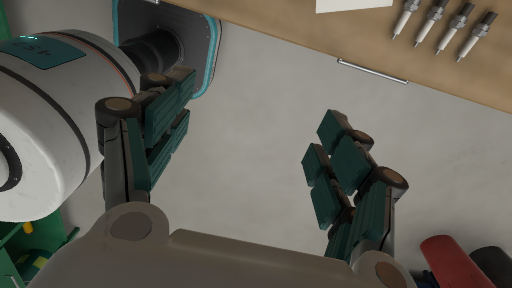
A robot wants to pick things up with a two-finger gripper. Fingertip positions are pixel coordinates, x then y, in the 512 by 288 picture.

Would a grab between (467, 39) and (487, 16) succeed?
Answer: No

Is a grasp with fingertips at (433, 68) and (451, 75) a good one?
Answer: No

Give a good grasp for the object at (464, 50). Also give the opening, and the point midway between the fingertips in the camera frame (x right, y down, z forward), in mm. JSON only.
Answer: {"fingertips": [[461, 32], [480, 40]], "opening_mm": 40, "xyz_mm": [380, -190, 406]}

